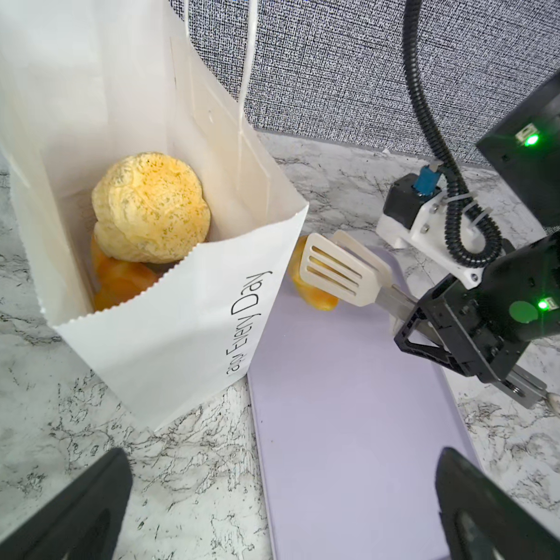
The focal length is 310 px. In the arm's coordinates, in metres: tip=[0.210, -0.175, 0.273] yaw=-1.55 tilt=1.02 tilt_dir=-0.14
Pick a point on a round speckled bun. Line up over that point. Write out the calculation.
Round speckled bun: at (152, 213)
Going straight down, the gripper lands at: (209, 479)
Error right in the picture ≈ -0.073 m
Error up in the picture ≈ 0.162 m
Picture right, in the arm's axes = (cos(yaw), sin(yaw)) = (cos(-1.55), sin(-1.55)) = (0.021, -1.000)
Picture up, in the arm's axes = (-sin(yaw), cos(yaw)) = (1.000, 0.021)
Move = error right × picture right + error up × picture up = -0.073 × (0.021, -1.000) + 0.162 × (1.000, 0.021) = (0.160, 0.076) m
New position = tip + move = (0.210, -0.175) + (0.160, 0.076) = (0.370, -0.099) m
Length of the move = √(0.160² + 0.076²) = 0.177 m
Lined up before the move (within 0.02 m)? 0.177 ≥ 0.02, so no
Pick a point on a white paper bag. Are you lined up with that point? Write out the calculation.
White paper bag: at (103, 84)
Going straight down, the gripper lands at: (209, 479)
Error right in the picture ≈ -0.123 m
Error up in the picture ≈ 0.246 m
Picture right, in the arm's axes = (cos(yaw), sin(yaw)) = (cos(-1.55), sin(-1.55)) = (0.021, -1.000)
Picture up, in the arm's axes = (-sin(yaw), cos(yaw)) = (1.000, 0.021)
Move = error right × picture right + error up × picture up = -0.123 × (0.021, -1.000) + 0.246 × (1.000, 0.021) = (0.243, 0.128) m
New position = tip + move = (0.210, -0.175) + (0.243, 0.128) = (0.453, -0.047) m
Length of the move = √(0.243² + 0.128²) = 0.275 m
Lined up (within 0.02 m)? 0.275 ≥ 0.02, so no
